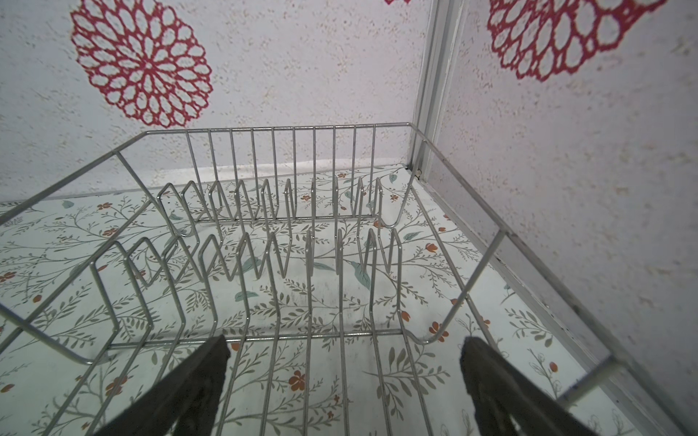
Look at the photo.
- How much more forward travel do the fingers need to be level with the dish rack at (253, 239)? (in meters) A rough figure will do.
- Estimated 0.21 meters.
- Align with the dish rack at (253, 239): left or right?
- My answer: left.
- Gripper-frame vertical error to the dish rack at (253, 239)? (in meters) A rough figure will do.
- Shift 0.08 meters down.
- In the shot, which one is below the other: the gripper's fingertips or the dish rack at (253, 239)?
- In the shot, the gripper's fingertips are below the dish rack at (253, 239).
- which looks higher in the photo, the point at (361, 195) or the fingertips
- In the photo, the point at (361, 195) appears higher than the fingertips.
